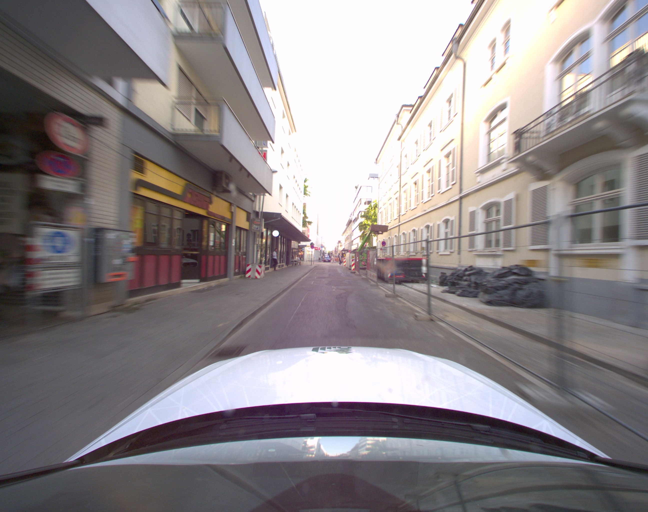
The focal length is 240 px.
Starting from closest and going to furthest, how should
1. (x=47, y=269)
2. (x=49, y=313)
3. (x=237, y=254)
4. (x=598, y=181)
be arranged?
1. (x=47, y=269)
2. (x=49, y=313)
3. (x=598, y=181)
4. (x=237, y=254)

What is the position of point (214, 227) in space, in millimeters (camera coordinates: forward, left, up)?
(11125, 5240, 1222)

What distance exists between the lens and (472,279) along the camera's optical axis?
1068 cm

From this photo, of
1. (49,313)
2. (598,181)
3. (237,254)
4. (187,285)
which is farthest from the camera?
(237,254)

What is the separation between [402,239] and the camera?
2403cm

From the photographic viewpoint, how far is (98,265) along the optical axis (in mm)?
4702

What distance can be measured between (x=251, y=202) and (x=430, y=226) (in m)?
12.5

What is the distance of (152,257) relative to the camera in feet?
21.5

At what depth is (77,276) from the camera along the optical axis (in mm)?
4367

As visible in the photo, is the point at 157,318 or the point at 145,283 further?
the point at 145,283

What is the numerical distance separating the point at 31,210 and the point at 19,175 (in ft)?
2.31

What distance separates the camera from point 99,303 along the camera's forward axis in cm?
487

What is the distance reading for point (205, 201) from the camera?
891 centimetres

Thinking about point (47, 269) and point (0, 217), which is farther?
point (0, 217)

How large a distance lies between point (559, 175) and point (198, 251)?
12.4 meters

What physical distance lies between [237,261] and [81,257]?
27.2 feet

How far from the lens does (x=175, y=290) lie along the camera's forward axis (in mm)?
7457

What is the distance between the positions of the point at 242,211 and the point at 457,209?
1180 centimetres

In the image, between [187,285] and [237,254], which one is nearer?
[187,285]

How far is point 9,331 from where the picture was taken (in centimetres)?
382

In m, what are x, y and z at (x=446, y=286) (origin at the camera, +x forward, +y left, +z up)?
(11.85, -5.76, -1.55)

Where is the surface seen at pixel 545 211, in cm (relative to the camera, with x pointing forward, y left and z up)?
(781, -699, 138)

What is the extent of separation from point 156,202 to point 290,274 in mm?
11463
